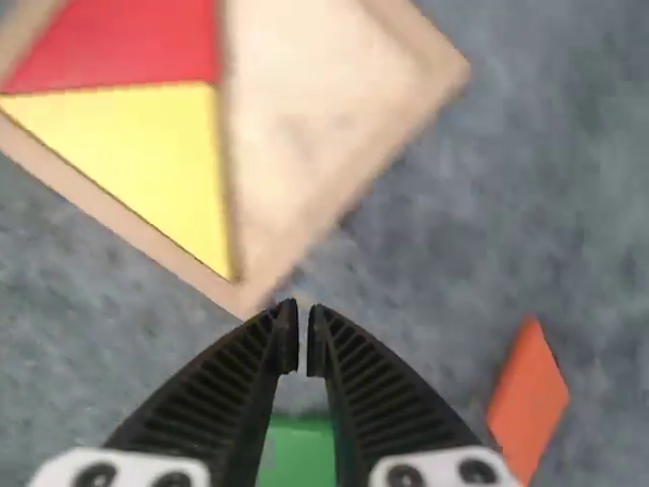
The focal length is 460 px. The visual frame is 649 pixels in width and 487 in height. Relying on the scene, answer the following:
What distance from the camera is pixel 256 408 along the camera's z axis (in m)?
0.095

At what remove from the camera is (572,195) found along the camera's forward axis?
0.178 meters

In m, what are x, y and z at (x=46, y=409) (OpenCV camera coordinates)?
(-0.113, 0.065, 0.179)

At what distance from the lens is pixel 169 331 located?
0.580 ft

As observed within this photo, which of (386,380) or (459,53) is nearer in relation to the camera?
(386,380)

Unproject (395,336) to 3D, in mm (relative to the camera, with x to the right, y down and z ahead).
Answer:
(25, 38, 186)

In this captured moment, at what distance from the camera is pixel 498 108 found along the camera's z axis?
0.168 meters

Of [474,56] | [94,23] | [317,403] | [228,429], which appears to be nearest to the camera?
[228,429]

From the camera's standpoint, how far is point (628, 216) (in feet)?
0.599

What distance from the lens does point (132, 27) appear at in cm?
14.4

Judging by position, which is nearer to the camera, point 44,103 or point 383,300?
point 44,103

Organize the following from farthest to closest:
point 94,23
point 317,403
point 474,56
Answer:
point 317,403, point 474,56, point 94,23

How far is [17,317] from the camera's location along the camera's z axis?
17.0cm

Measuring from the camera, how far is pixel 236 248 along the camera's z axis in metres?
0.171

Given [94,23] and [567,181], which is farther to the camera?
[567,181]

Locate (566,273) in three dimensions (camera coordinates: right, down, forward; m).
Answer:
(0.094, 0.012, 0.186)

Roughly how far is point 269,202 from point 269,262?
22 mm

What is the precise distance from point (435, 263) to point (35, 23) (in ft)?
0.519

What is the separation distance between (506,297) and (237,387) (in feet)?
0.419

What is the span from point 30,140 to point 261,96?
0.252 feet

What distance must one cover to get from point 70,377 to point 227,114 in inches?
4.63

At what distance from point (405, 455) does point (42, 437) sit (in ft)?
0.556

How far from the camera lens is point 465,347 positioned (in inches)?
7.47
